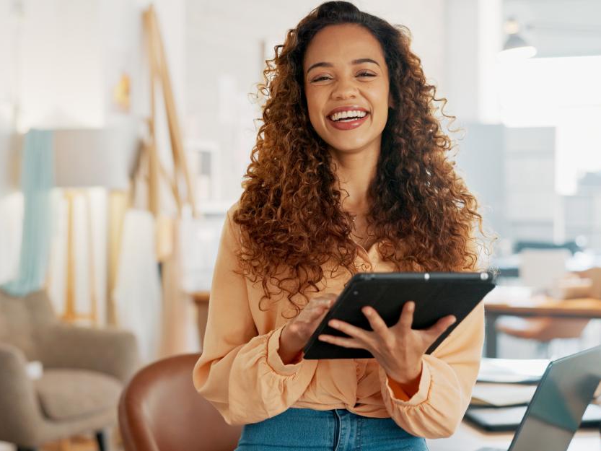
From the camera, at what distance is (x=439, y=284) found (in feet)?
3.50

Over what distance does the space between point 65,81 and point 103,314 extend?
148 cm

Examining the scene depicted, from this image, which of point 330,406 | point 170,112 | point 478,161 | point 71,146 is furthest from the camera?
point 478,161

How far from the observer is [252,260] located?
1440mm

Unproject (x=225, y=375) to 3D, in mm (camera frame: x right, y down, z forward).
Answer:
(-135, 270, 1414)

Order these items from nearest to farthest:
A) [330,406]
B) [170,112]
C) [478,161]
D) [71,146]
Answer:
[330,406]
[71,146]
[170,112]
[478,161]

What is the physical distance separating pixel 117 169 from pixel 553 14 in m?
5.98

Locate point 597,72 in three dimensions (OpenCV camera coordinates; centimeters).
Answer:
(310, -160, 834)

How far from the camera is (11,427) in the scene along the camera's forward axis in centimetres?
342

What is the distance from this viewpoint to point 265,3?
6.17 m

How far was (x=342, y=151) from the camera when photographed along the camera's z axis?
1.55 metres

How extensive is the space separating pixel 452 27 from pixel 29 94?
18.5 feet

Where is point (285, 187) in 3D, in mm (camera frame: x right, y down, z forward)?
(-30, -73, 1533)

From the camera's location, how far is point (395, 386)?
51.5 inches

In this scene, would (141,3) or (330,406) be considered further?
(141,3)

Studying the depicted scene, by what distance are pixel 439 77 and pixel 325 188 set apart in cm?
761

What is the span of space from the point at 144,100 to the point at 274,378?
4256mm

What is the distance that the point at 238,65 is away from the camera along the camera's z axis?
5.86 meters

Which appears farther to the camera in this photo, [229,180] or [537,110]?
[537,110]

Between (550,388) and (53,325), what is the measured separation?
3.39 meters

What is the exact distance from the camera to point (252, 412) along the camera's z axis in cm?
135

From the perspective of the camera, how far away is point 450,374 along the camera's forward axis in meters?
1.36

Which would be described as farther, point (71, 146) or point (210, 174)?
point (210, 174)
